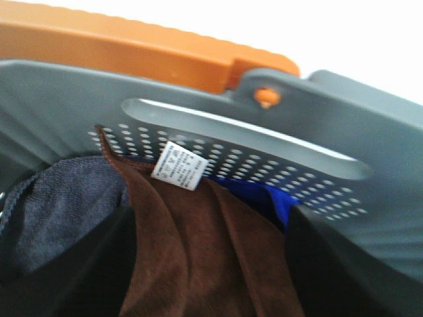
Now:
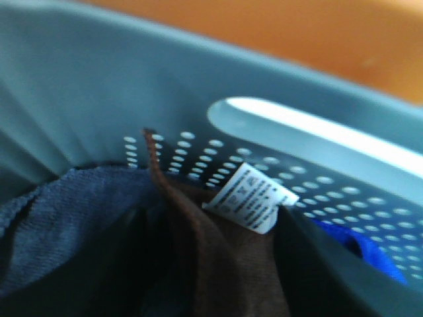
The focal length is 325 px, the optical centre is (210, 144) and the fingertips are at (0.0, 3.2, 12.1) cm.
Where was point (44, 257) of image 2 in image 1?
[46, 219]
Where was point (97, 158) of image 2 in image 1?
[77, 149]
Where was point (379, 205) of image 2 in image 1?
[259, 160]
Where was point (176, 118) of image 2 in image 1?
[109, 115]
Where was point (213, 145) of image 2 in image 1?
[142, 131]
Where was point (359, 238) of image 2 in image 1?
[270, 189]
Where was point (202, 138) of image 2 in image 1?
[133, 127]
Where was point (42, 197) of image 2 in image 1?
[40, 179]
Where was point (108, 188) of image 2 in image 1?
[86, 170]
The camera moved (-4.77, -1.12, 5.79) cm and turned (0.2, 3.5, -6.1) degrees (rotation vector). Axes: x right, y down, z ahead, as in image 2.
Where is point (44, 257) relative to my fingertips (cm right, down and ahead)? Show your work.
Same point in image 1: (46, 219)
Lens distortion: small
Corrected for the turn = (46, 219) rotated by (-0.2, -3.5, 6.1) degrees = (13, 203)
Parallax in y = 203 − 257 = -54 px
Pixels from centre = 203 − 144 = 59 px
Depth = (focal length × move down − pixels from centre × move ahead) ÷ parallax = (325 × (-1.12) − 59 × 5.79) ÷ (-54) = (-364 − 341.61) ÷ (-54) = -705.61 ÷ (-54) = 13.1 cm
Right of the camera = (x − centre x) × depth ÷ focal length = (44 − 210) × 13.1 ÷ 325 = -6.7 cm
Down from the camera = (y − centre y) × depth ÷ focal length = (257 − 144) × 13.1 ÷ 325 = 4.6 cm
Offset = (right, down, depth) − fingertips = (-6.7, 4.6, 13.1) − (0.0, 3.2, 12.1) = (-6.7, 1.4, 1.0) cm
Is that point where the fingertips would close? no
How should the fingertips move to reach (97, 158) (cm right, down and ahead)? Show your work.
Same point in image 1: (77, 149)
Lens distortion: small
Corrected for the turn = (77, 149) rotated by (-0.2, -3.5, 6.1) degrees = (53, 135)
Parallax in x = 53 − 97 = -44 px
Pixels from centre = 53 − 210 = -157 px
Depth = (focal length × move right − pixels from centre × move ahead) ÷ parallax = (325 × (-4.77) − (-157) × 5.79) ÷ (-44) = (-1550.25 − (-909.03)) ÷ (-44) = -641.22 ÷ (-44) = 14.6 cm
Right of the camera = (x − centre x) × depth ÷ focal length = (97 − 210) × 14.6 ÷ 325 = -5.1 cm
Down from the camera = (y − centre y) × depth ÷ focal length = (158 − 144) × 14.6 ÷ 325 = 0.6 cm
Offset = (right, down, depth) − fingertips = (-5.1, 0.6, 14.6) − (0.0, 3.2, 12.1) = (-5.1, -2.6, 2.5) cm
Is that point where the fingertips would close? no
